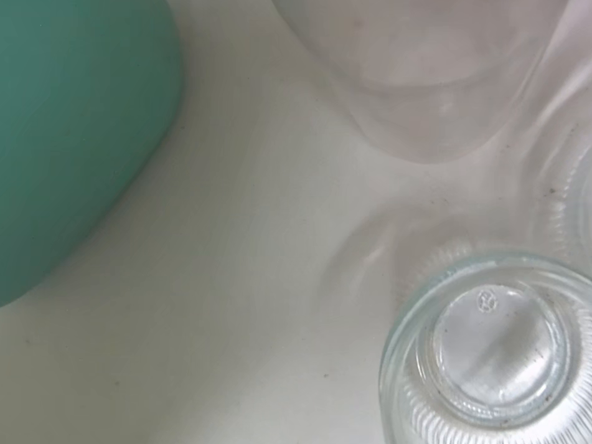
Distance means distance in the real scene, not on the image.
**Question:** Distance of the spot at pixel (x=525, y=56) relative to the spot at pixel (x=282, y=200)?
**Answer:** Around 116 millimeters, point to point.

**Question:** Work out how far the spot at pixel (x=124, y=248) is from the spot at pixel (x=55, y=174).
**Answer:** Around 49 millimeters.

**Question:** Which is nearer to the camera, would you say: the spot at pixel (x=330, y=27) or the spot at pixel (x=56, y=104)?
**Answer:** Closer: the spot at pixel (x=56, y=104)

**Question:** Estimate the camera's range to the spot at pixel (x=55, y=174).
**Answer:** Looks like 184 millimeters.

**Question:** Can you tell how far the spot at pixel (x=525, y=56) is from the camera?
**Answer:** It's 157 millimeters away.

